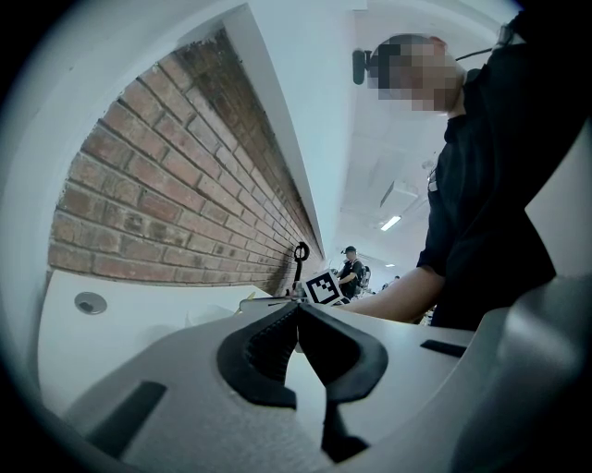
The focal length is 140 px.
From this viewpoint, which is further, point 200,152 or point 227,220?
point 227,220

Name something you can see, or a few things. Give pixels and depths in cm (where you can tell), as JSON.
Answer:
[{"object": "white table", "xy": [147, 310]}, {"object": "round grommet", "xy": [90, 303]}, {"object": "brick wall", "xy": [166, 203], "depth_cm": 28.4}]

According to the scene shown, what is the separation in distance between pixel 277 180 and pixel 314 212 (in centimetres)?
54.8

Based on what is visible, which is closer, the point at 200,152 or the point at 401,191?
the point at 200,152

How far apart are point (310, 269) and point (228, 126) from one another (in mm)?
2739

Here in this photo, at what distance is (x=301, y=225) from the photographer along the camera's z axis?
4.612 ft

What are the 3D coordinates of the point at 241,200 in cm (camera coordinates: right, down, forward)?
(-22.5, -14.6, 55.1)

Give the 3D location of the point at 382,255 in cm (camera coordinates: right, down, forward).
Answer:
(333.3, 79.1, 488.4)

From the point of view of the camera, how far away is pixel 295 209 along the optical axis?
113.3 cm

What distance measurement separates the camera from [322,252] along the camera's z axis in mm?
3436

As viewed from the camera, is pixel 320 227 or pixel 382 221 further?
pixel 382 221

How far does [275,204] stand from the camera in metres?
0.813

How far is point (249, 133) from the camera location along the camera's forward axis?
448 millimetres

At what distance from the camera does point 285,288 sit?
161.4 centimetres

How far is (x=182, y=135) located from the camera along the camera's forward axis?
0.253 m

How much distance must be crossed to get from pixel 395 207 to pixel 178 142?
3739mm

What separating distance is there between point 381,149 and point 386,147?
0.296 ft

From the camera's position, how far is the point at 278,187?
2.588 ft
